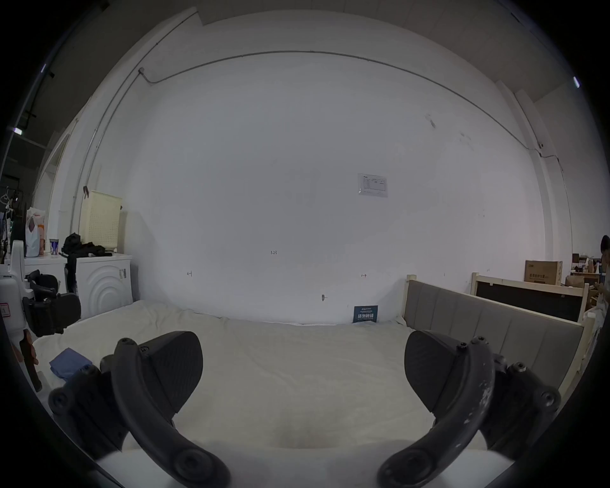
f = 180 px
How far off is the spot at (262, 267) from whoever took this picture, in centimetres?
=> 116.2 centimetres
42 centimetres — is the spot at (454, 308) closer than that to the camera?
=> No
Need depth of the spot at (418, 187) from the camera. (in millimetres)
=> 1212 millimetres
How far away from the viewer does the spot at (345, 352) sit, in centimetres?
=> 74.3 centimetres
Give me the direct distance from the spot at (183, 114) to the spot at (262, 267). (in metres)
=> 1.666 metres
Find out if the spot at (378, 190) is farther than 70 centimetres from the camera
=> Yes
